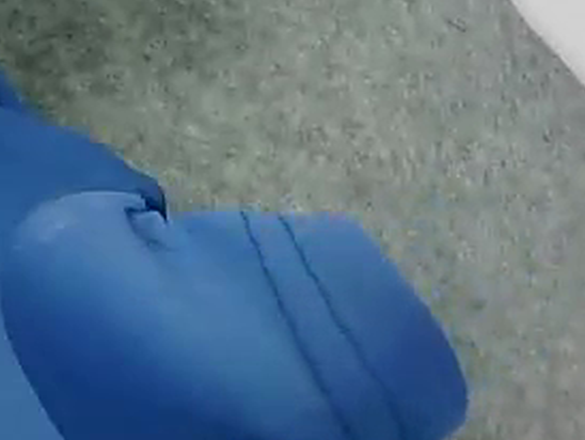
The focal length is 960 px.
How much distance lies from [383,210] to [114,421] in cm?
30.3

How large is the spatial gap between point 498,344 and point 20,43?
23.7 centimetres

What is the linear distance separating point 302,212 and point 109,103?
0.284 ft

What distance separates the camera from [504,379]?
0.439m

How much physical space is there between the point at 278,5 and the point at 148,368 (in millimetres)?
325

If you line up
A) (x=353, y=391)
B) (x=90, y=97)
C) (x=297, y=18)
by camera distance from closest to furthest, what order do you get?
(x=353, y=391) < (x=90, y=97) < (x=297, y=18)

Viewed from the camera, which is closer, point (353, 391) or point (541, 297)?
point (353, 391)

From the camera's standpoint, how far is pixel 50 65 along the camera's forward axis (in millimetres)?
383

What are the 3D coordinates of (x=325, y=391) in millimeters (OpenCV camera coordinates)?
(4, 23, 126)

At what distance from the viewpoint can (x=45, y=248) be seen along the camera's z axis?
0.139 meters

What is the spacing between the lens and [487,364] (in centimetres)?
43.7

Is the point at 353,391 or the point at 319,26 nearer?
the point at 353,391

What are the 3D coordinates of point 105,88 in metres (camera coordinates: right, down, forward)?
(-0.070, -0.049, 0.390)

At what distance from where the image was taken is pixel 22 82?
0.377 m

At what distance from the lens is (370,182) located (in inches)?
17.06

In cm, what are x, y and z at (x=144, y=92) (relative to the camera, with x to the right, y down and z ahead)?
(-5.7, -4.9, 39.7)

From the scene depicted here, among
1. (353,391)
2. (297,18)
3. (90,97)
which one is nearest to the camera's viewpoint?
(353,391)

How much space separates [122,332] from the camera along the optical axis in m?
0.133

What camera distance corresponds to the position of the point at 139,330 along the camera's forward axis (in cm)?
13.2

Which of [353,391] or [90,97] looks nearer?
[353,391]

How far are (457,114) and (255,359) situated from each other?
14.06 inches

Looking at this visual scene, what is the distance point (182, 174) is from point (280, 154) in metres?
0.045

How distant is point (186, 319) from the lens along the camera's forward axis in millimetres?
131
